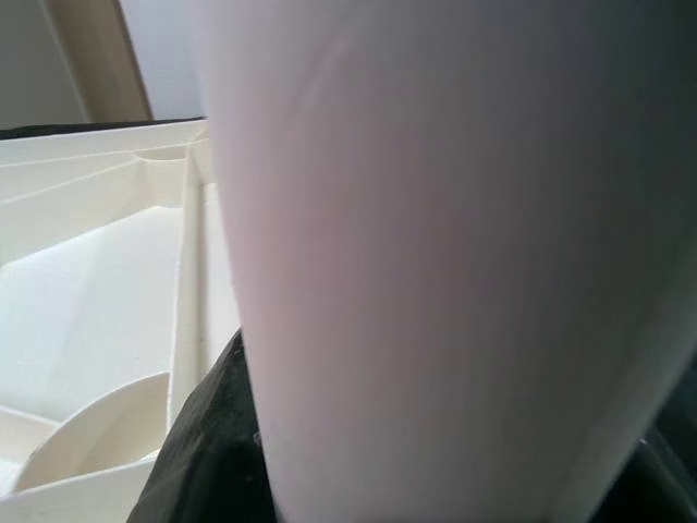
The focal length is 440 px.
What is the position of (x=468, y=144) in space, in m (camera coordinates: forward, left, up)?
(0.044, -0.012, 0.011)

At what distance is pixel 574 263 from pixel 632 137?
14mm

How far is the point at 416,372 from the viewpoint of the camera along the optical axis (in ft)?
0.18

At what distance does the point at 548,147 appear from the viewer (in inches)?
1.70

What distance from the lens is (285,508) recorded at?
6.5cm

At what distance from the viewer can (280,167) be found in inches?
1.98

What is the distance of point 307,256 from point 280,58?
0.098 feet

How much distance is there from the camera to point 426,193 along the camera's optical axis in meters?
0.05

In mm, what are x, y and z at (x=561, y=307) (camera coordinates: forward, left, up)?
(50, -24, -6)

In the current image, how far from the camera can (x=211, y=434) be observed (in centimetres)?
6.0

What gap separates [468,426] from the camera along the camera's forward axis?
5.6cm

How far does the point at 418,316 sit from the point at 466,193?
0.050ft

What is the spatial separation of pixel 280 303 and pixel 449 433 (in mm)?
28

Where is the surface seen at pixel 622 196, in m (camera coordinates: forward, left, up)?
(0.045, -0.028, 0.006)

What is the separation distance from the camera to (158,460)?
62mm

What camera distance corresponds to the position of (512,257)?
0.05m
